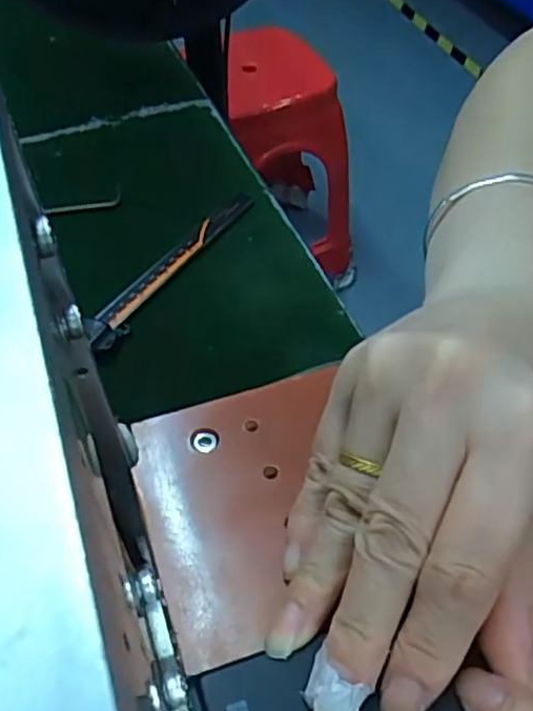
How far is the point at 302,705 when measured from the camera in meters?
0.16

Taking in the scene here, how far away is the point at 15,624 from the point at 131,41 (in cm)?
53.6

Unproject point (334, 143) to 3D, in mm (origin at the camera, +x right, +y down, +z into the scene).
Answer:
(123, -374, 1227)

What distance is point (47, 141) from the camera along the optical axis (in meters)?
0.55

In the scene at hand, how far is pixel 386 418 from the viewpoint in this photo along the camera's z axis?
0.562 feet

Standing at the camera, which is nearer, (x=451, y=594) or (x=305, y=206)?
(x=451, y=594)

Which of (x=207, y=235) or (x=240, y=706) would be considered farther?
(x=207, y=235)

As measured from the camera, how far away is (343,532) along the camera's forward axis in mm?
177

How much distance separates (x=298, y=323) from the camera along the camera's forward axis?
405 mm

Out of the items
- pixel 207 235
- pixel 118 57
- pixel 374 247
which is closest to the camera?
pixel 207 235

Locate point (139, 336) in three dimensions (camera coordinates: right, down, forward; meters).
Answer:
(-0.078, -0.011, 0.410)

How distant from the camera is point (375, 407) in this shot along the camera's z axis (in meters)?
0.17

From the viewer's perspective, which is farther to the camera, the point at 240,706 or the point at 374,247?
the point at 374,247

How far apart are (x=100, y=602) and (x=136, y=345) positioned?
0.24 m

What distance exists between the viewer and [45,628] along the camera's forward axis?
17.3 cm

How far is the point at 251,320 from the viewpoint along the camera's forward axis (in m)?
0.41

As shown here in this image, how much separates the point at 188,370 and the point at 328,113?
36.31 inches

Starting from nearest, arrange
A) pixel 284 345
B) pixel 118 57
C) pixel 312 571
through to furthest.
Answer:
1. pixel 312 571
2. pixel 284 345
3. pixel 118 57

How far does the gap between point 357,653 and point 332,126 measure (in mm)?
1166

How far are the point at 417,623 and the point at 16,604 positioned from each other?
104 millimetres

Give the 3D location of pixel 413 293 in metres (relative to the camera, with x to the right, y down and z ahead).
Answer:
(0.336, -0.137, 1.532)

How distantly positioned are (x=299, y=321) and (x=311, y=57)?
1006mm

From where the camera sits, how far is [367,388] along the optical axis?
0.18 meters
